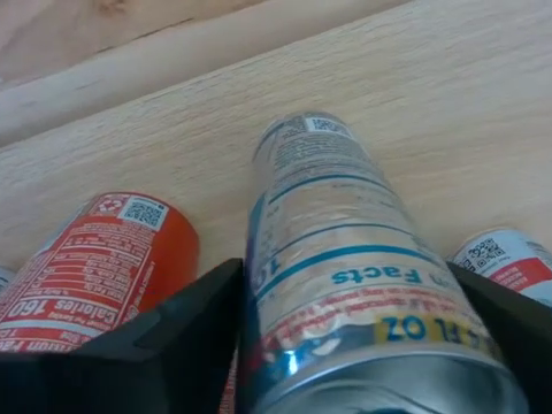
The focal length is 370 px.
> State the distance between the gripper fingertips and the red-orange can near (85, 270).
(1) 5.9 cm (2) 8.3 cm (3) 4.2 cm (4) 3.0 cm
2
> How far would my fingertips travel in a straight line to get to the red-and-white can near (510, 265)?
(1) 8.4 cm (2) 11.7 cm
2
